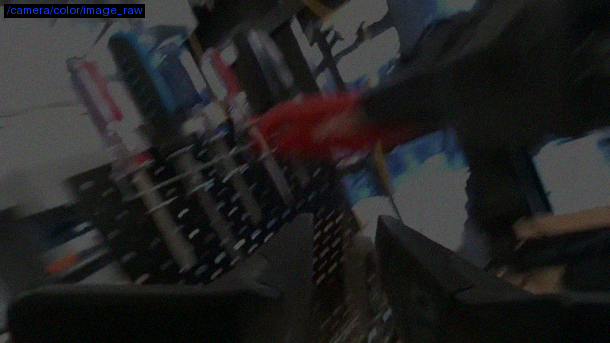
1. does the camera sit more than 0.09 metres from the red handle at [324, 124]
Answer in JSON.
{"estimate": true}
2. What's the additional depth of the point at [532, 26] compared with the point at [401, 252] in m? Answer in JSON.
{"estimate_m": 0.044}
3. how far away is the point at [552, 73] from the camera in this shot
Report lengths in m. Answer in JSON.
{"estimate_m": 0.121}
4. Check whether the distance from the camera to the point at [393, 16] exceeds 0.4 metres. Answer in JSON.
{"estimate": true}
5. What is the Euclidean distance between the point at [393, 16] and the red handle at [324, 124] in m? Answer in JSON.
{"estimate_m": 0.878}
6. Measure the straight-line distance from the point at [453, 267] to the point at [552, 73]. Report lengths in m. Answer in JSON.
{"estimate_m": 0.105}
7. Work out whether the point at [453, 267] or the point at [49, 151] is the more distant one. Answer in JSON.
{"estimate": "point at [49, 151]"}
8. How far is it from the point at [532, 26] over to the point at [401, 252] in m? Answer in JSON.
{"estimate_m": 0.111}
